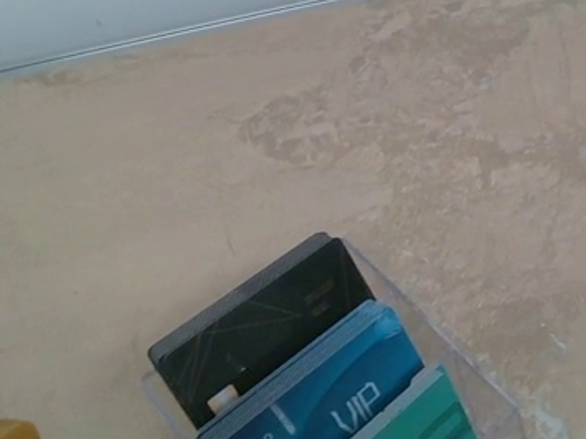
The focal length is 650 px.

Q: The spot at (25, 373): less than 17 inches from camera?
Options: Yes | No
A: Yes
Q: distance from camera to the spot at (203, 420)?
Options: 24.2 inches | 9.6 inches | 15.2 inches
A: 9.6 inches
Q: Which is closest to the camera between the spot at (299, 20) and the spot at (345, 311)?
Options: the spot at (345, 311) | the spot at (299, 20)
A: the spot at (345, 311)
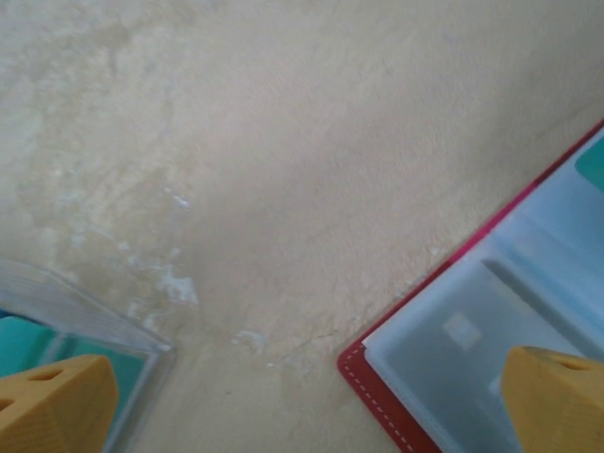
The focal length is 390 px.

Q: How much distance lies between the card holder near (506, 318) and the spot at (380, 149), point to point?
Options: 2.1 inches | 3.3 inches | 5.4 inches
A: 3.3 inches
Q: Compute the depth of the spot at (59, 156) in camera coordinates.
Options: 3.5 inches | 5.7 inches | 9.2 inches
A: 9.2 inches
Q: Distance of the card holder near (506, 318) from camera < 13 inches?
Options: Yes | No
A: Yes
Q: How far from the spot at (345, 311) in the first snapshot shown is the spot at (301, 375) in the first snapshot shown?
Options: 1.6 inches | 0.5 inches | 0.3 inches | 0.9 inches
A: 1.6 inches
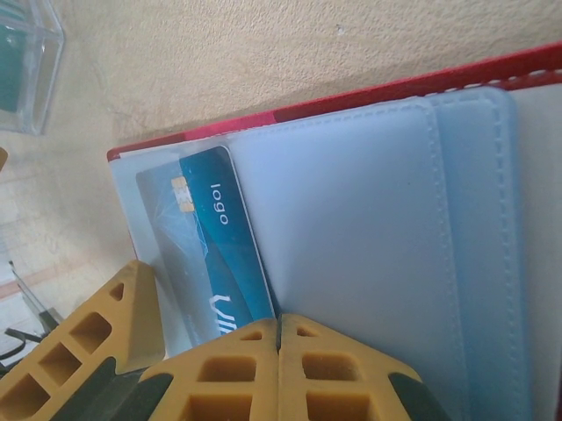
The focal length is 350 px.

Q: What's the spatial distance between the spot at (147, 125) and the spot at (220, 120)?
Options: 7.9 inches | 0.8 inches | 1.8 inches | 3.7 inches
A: 1.8 inches
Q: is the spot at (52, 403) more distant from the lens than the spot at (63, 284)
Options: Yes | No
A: No
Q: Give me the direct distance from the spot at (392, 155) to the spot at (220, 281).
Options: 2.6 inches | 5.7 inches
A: 2.6 inches
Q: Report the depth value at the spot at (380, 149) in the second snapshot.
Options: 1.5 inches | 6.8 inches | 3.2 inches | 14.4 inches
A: 6.8 inches
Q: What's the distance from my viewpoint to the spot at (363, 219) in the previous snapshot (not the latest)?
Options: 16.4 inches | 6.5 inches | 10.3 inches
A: 6.5 inches
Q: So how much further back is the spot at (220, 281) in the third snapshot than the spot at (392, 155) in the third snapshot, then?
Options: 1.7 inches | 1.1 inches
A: 1.7 inches
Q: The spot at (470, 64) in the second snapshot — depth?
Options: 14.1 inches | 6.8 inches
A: 6.8 inches
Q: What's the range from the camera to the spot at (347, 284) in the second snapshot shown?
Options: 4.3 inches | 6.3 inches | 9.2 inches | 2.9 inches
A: 6.3 inches
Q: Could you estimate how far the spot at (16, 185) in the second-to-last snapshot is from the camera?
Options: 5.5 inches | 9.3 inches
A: 9.3 inches
